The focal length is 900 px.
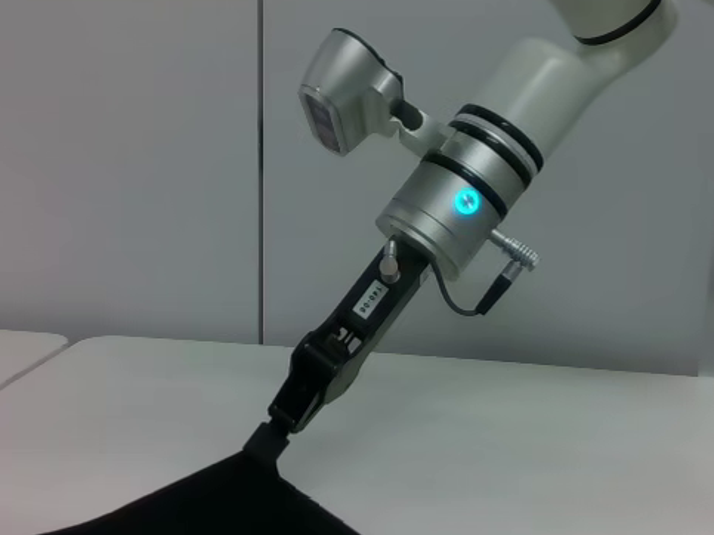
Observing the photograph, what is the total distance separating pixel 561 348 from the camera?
78.2 centimetres

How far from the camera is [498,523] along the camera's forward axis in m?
0.493

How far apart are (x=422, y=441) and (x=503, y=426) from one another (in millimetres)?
66

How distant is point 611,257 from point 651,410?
0.145 m

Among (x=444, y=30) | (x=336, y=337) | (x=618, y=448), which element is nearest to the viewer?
(x=336, y=337)

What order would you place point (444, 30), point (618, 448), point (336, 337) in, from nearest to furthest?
point (336, 337)
point (618, 448)
point (444, 30)

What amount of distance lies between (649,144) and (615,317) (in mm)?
146

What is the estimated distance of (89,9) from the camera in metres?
0.771

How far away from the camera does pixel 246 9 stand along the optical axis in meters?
0.757

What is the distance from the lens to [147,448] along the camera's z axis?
22.70 inches

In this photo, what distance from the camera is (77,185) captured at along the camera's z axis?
2.648 ft

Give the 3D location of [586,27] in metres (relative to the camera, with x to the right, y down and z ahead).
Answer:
(0.122, -0.128, 0.487)

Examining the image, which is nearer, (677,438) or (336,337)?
(336,337)

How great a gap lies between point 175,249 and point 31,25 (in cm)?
22.8

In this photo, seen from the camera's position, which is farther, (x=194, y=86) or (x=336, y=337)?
(x=194, y=86)

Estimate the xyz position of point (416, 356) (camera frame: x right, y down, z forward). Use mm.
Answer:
(51, 77, 777)

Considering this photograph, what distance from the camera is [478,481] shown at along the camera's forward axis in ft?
1.786

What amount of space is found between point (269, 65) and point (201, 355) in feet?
0.834

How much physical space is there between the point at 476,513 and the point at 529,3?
1.388ft

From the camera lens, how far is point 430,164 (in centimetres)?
47.9

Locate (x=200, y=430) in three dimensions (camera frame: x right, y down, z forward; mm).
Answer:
(-106, 111, 607)

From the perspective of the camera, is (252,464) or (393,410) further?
(393,410)

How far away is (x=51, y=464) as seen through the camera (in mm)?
550
